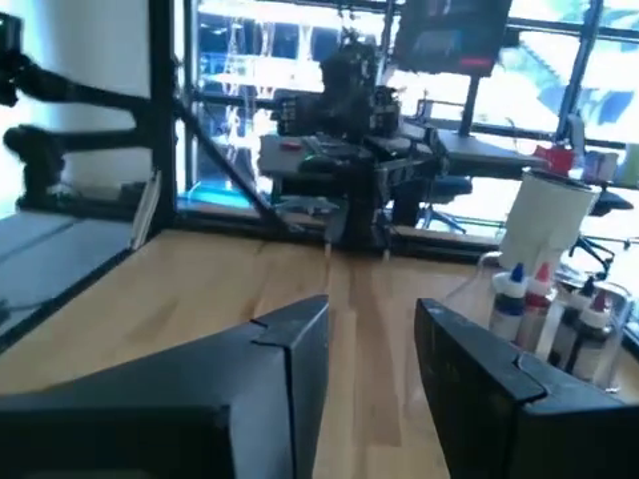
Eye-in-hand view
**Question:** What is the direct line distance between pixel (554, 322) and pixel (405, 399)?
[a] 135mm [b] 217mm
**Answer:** [b] 217mm

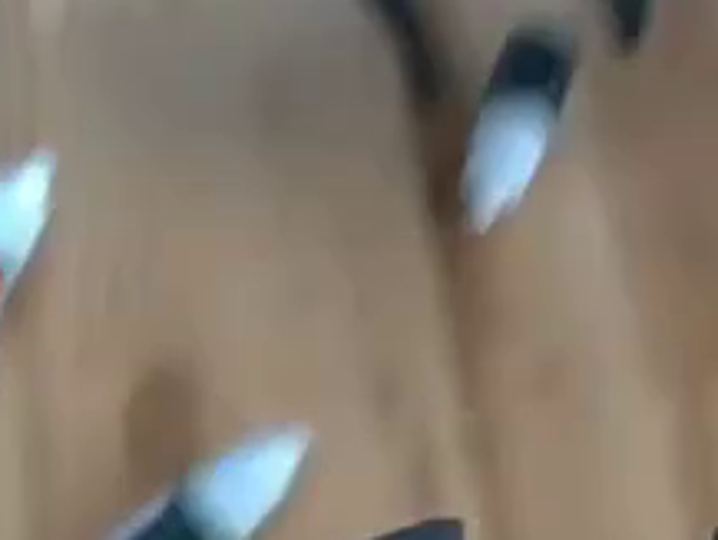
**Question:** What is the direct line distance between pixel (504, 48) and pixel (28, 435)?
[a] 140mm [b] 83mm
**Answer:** [a] 140mm

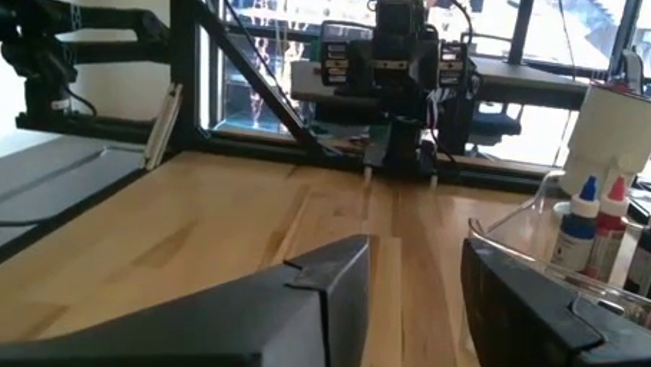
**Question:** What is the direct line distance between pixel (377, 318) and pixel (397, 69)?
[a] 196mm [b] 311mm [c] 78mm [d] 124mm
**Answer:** [b] 311mm

